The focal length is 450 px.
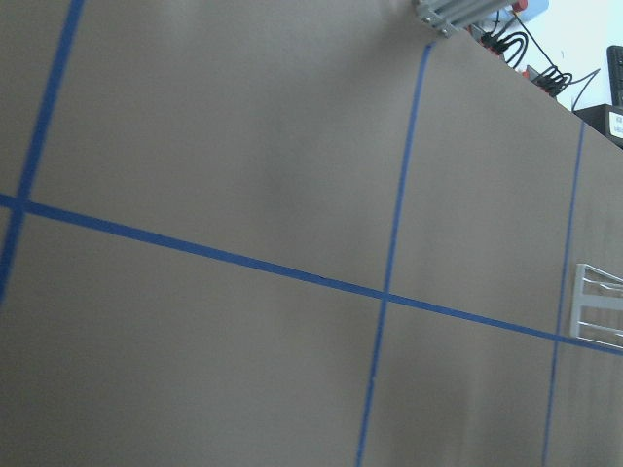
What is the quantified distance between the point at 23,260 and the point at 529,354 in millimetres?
710

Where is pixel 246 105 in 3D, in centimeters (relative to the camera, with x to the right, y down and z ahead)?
(-6.9, -13.8, 47.9)

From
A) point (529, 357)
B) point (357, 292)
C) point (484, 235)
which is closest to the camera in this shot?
point (357, 292)

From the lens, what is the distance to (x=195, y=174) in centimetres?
44.9

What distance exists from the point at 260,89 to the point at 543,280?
1.862 ft

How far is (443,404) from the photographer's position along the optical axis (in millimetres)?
626

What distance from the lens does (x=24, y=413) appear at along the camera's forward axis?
1.218 feet

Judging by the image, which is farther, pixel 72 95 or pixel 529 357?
pixel 529 357

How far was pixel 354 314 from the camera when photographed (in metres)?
0.55

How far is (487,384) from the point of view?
26.55 inches

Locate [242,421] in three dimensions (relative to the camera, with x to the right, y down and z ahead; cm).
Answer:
(-7.2, 19.3, 47.1)

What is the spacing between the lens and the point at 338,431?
0.53m

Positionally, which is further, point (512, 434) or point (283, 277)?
point (512, 434)

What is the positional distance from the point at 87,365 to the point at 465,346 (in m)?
0.49

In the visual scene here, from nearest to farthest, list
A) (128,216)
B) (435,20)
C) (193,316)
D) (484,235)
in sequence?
(128,216) < (193,316) < (435,20) < (484,235)

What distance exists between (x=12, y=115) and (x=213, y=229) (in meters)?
0.19

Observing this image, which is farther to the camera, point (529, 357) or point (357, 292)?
point (529, 357)

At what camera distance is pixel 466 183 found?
0.66 meters

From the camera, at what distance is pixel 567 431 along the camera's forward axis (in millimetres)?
782

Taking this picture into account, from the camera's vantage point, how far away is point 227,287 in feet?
1.52

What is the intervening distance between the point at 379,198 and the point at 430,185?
0.09 m

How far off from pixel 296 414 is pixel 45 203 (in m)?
0.33

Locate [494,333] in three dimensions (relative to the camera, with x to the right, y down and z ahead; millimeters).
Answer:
(277, 147, 687)
